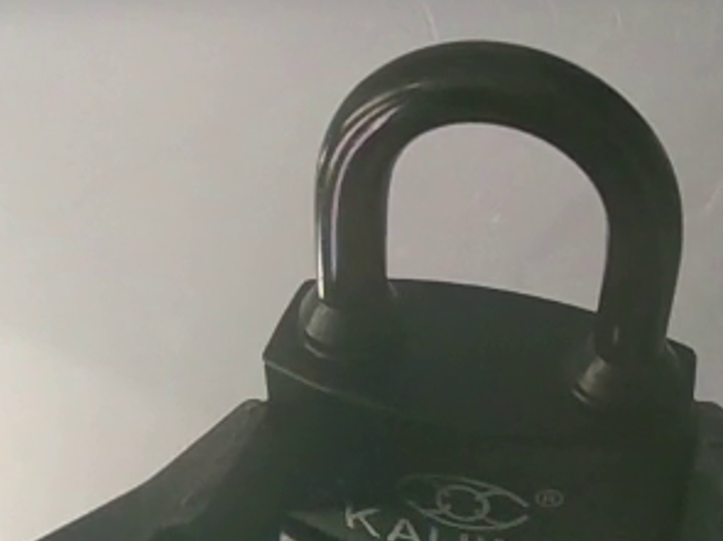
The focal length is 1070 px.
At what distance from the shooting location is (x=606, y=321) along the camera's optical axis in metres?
0.128

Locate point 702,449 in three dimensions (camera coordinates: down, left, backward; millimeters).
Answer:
(21, -40, -121)

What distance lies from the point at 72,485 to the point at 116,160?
8.78 inches

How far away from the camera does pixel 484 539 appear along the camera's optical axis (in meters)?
0.131

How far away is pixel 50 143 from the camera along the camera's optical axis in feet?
2.421

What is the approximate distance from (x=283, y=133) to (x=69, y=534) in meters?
0.634

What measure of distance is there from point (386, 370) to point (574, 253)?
23.31 inches

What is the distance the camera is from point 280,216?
2.381 feet

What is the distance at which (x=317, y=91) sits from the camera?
28.28 inches

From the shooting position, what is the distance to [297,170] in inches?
28.45

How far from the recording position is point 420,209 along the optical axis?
0.717 metres

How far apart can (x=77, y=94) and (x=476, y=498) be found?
0.653 meters

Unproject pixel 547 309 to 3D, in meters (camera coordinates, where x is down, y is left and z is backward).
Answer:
(0.005, -0.025, -0.138)

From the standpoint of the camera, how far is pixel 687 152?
2.282ft

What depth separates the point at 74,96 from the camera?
0.734 meters

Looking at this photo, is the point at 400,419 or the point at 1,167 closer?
the point at 400,419

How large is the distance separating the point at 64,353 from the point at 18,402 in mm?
46

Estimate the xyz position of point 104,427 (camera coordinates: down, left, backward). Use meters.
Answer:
(0.106, 0.171, -0.745)

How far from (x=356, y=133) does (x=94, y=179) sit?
2.103ft
